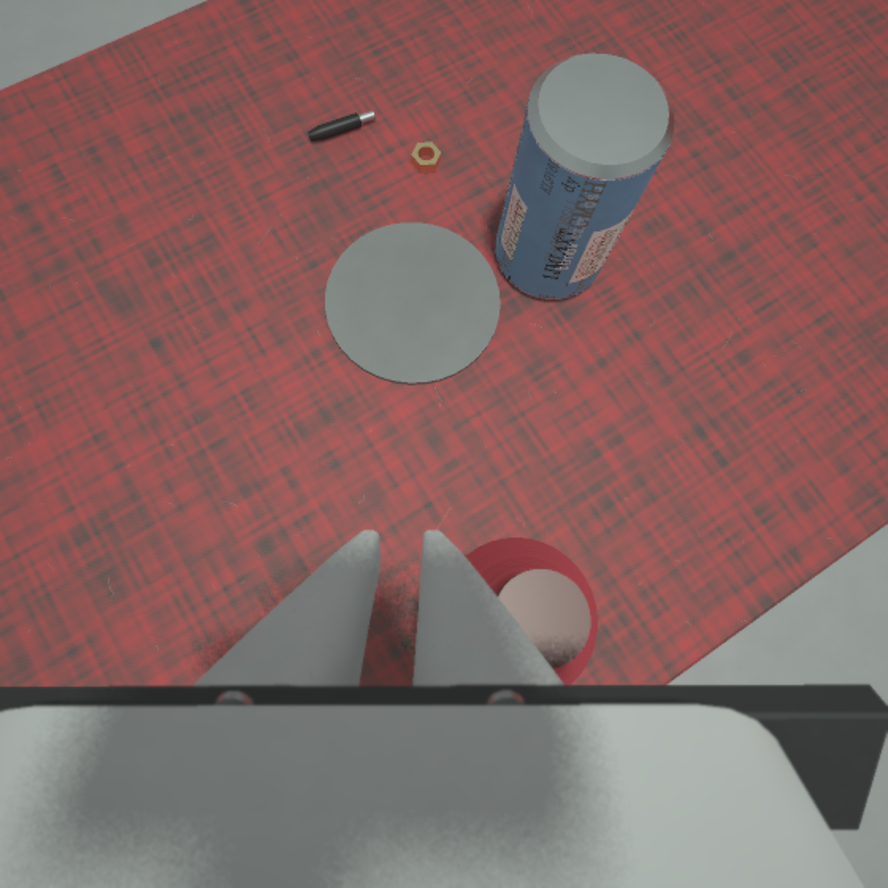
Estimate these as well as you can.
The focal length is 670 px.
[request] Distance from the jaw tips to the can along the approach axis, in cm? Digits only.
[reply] 18.8
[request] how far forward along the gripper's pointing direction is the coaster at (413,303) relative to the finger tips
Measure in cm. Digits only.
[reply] 27.4
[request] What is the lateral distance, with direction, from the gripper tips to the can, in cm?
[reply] right: 6.6
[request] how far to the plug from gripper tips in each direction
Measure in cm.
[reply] left: 5.8, then up: 10.7, then forward: 33.7
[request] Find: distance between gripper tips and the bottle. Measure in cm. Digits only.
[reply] 8.1
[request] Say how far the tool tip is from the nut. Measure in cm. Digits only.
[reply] 34.7
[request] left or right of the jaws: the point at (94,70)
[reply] left
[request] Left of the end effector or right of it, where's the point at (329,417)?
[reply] left
